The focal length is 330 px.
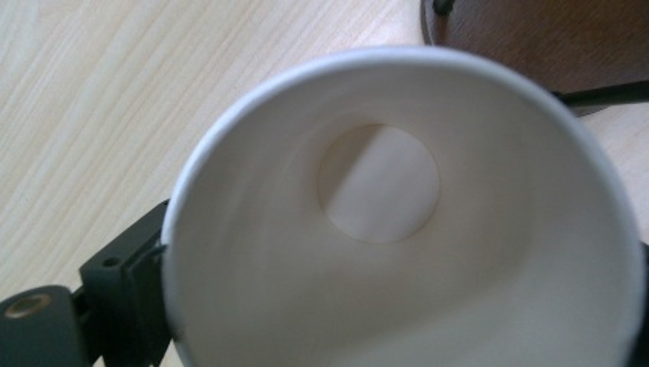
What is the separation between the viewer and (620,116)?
152 millimetres

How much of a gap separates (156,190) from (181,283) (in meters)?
0.136

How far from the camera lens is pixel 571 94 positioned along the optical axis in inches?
5.02

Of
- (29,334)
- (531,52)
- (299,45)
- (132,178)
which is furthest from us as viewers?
(132,178)

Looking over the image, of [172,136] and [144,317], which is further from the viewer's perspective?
[172,136]

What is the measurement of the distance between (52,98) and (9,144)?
4.3 centimetres

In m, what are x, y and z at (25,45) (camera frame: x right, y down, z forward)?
(-0.170, -0.079, 0.187)

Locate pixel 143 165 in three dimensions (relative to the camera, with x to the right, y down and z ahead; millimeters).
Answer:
(-102, -10, 185)

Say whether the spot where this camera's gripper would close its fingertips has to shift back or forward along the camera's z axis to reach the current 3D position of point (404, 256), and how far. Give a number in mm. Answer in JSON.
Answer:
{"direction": "forward", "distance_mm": 36}

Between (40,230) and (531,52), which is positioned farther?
(40,230)

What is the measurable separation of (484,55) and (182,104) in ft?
0.494

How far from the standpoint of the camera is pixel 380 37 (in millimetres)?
161

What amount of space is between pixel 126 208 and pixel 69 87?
0.245ft

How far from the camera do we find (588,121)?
6.05 inches

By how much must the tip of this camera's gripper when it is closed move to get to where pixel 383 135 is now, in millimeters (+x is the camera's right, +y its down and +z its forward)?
(19, -31, 48)

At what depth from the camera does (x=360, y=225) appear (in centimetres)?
17.1

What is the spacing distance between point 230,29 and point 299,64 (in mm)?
40

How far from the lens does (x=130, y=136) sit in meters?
0.183

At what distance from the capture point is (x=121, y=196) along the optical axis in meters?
0.190

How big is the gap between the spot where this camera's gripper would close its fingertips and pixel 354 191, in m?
0.055

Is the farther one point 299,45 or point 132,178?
point 132,178

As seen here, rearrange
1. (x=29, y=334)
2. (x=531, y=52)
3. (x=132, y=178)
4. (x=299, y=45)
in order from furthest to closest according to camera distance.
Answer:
(x=132, y=178), (x=299, y=45), (x=531, y=52), (x=29, y=334)

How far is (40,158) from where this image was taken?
19.5 centimetres

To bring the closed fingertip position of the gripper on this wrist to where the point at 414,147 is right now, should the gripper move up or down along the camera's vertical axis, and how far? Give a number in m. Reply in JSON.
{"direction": "up", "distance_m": 0.025}

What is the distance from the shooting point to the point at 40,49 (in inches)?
7.31

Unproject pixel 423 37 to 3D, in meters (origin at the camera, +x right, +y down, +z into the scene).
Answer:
(0.047, -0.070, 0.158)

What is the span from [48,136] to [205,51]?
0.110 meters
